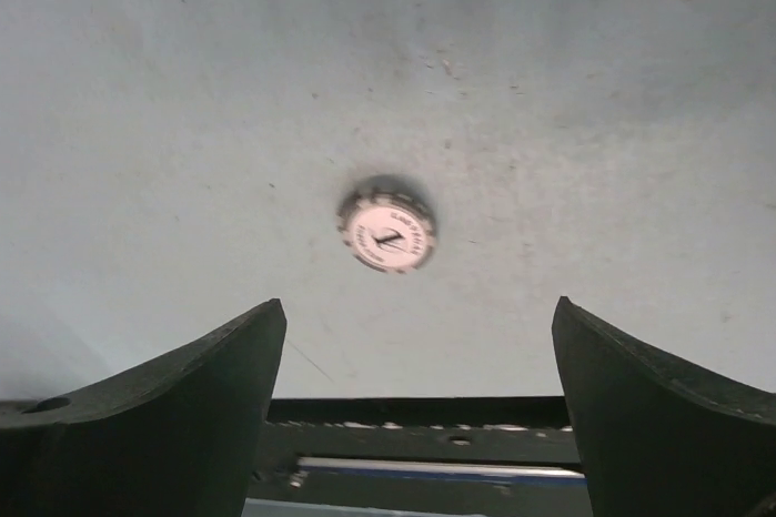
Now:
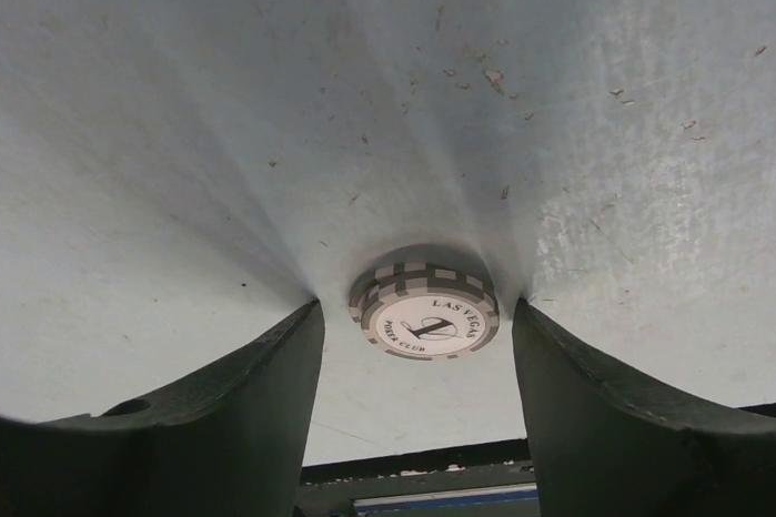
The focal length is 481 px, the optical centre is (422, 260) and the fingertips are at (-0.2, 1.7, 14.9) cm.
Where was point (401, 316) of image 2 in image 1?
[370, 223]
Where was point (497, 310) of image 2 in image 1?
[436, 234]
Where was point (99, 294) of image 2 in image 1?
[173, 176]
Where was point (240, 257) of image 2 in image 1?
[275, 163]
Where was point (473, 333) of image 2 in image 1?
[416, 250]
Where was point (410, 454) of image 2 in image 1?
[356, 400]
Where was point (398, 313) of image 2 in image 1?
[368, 220]
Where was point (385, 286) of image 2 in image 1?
[364, 199]
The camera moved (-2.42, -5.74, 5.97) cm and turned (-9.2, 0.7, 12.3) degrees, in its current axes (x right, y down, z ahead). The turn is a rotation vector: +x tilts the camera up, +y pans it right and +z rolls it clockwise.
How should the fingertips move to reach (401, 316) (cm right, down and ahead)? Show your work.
In image 1: (370, 223)
Lens distortion: small
With the camera's turn undone = (370, 223) rotated by (9.2, -0.7, -12.3) degrees = (348, 157)
Disparity in y = 157 − 316 = -159 px
Pixels from centre = 157 − 260 = -103 px
Depth = (focal length × move down − pixels from centre × move ahead) ÷ disparity = (481 × (-5.74) − (-103) × 5.97) ÷ (-159) = (-2760.94 − (-614.91)) ÷ (-159) = -2146.03 ÷ (-159) = 13.5 cm
Right of the camera = (x − centre x) × depth ÷ focal length = (401 − 422) × 13.5 ÷ 481 = -0.6 cm
Down from the camera = (y − centre y) × depth ÷ focal length = (316 − 260) × 13.5 ÷ 481 = 1.6 cm
Offset = (right, down, depth) − fingertips = (-0.6, 1.6, 13.5) − (-0.2, 1.7, 14.9) = (-0.4, -0.1, -1.4) cm
Between the fingers? maybe
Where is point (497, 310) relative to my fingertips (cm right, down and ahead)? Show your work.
In image 1: (436, 234)
Lens distortion: small
With the camera's turn undone = (436, 234) rotated by (9.2, -0.7, -12.3) degrees = (416, 154)
Disparity in y = 154 − 310 = -156 px
Pixels from centre = 154 − 260 = -106 px
Depth = (focal length × move down − pixels from centre × move ahead) ÷ disparity = (481 × (-5.74) − (-106) × 5.97) ÷ (-156) = (-2760.94 − (-632.82)) ÷ (-156) = -2128.12 ÷ (-156) = 13.6 cm
Right of the camera = (x − centre x) × depth ÷ focal length = (497 − 422) × 13.6 ÷ 481 = 2.1 cm
Down from the camera = (y − centre y) × depth ÷ focal length = (310 − 260) × 13.6 ÷ 481 = 1.4 cm
Offset = (right, down, depth) − fingertips = (2.1, 1.4, 13.6) − (-0.2, 1.7, 14.9) = (2.3, -0.3, -1.3) cm
Between the fingers? maybe
